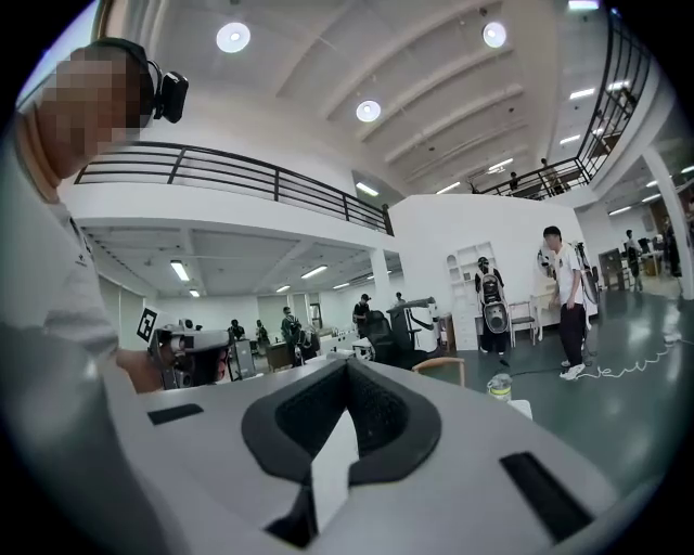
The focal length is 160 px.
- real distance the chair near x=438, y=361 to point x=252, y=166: 3.43 m
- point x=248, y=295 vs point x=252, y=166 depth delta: 3.84 m
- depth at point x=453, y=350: 2.52 m
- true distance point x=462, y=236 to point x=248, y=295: 7.16 m
